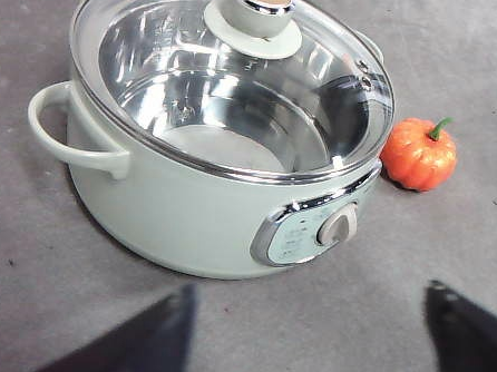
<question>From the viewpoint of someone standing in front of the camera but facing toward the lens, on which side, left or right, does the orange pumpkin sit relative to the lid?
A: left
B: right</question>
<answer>A</answer>
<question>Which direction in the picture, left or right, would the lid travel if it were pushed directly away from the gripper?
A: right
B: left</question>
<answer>B</answer>
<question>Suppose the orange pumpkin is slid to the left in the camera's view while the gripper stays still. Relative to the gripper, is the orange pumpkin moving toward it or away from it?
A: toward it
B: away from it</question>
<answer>A</answer>
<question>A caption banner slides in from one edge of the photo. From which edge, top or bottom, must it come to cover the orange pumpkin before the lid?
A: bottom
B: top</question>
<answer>A</answer>
